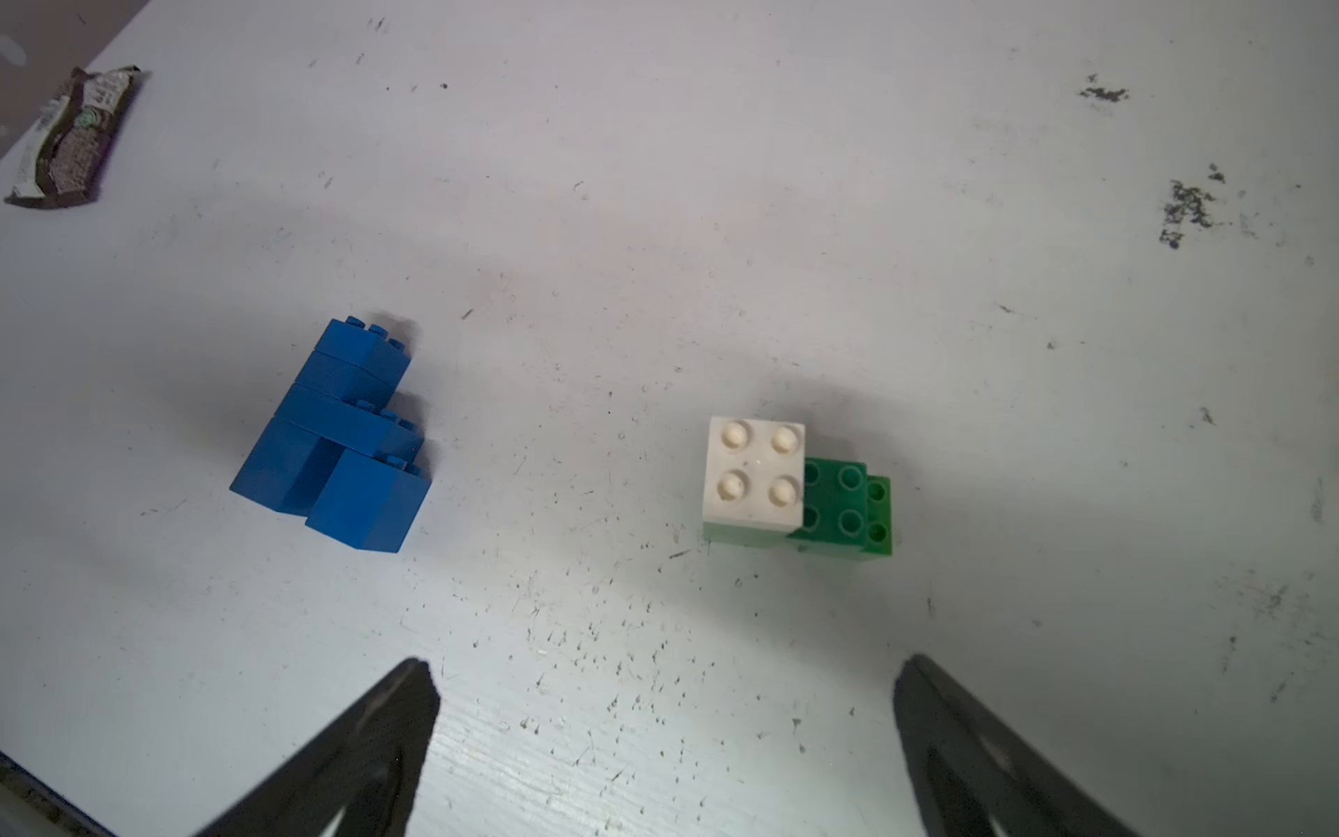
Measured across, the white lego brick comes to 3.1 centimeters.
